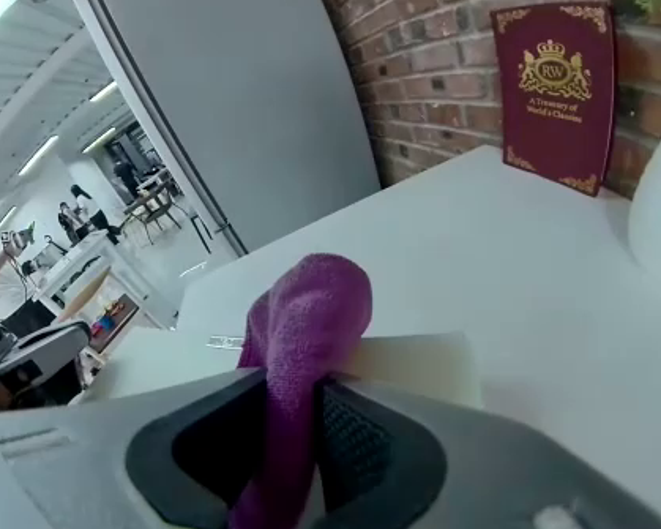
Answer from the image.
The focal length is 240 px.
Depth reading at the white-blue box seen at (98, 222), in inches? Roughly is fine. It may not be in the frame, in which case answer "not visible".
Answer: not visible
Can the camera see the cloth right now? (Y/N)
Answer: Y.
